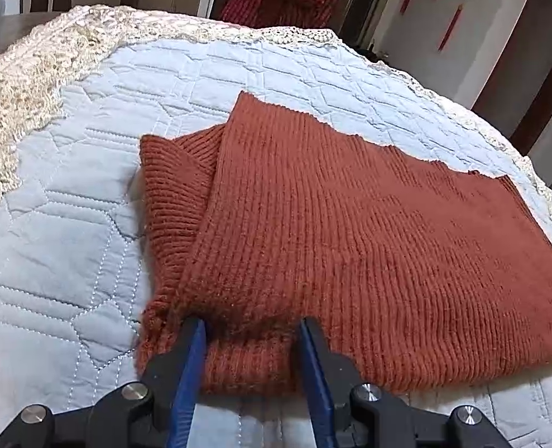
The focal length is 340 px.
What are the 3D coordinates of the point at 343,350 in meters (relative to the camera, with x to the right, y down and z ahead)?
(0.027, 0.049, 0.126)

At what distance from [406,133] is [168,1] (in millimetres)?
859

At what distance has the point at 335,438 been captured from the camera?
0.066 metres

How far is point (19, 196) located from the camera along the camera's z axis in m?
0.142

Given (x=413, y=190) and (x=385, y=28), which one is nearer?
(x=413, y=190)

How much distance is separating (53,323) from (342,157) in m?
0.197

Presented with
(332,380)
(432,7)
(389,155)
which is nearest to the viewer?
(332,380)

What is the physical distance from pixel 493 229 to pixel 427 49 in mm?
2787

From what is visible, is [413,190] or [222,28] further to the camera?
[222,28]

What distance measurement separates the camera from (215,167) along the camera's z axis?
0.179 meters

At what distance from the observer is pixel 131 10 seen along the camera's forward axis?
0.433 meters

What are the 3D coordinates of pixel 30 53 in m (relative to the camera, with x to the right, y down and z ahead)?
(-0.258, -0.190, 0.267)

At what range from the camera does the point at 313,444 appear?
11.0 centimetres

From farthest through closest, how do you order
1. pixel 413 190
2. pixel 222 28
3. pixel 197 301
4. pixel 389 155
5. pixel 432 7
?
pixel 432 7 → pixel 222 28 → pixel 389 155 → pixel 413 190 → pixel 197 301

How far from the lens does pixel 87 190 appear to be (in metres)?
0.159

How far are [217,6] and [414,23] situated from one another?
244.5cm

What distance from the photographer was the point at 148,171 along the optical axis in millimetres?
154

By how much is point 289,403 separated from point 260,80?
0.943ft

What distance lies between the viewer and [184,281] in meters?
0.117

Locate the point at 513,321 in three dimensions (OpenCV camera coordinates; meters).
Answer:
(0.138, 0.054, 0.158)

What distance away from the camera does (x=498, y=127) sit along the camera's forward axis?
8.550ft

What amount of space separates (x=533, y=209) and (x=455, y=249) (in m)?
0.273

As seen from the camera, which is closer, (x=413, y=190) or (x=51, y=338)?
(x=51, y=338)
